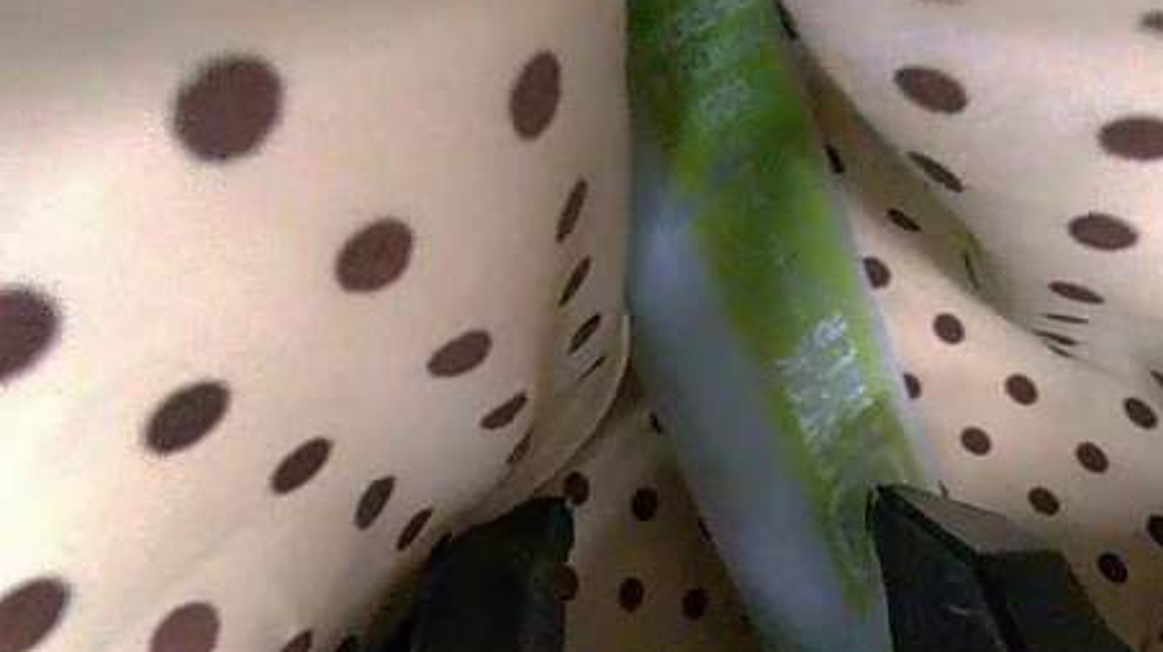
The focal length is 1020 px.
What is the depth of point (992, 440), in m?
0.123
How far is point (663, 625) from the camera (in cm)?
12.3
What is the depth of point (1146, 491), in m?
0.115
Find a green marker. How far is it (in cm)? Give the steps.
Location: (771, 388)
Edges: (658, 410), (883, 338)
Apparent size = √((883 - 658)² + (410 - 338)²) = 236 px
Physical size ≈ 2.5 cm
Distance from the camera = focal length · physical size / apparent size = 1020 · 2.5 / 236 = 10.8 cm
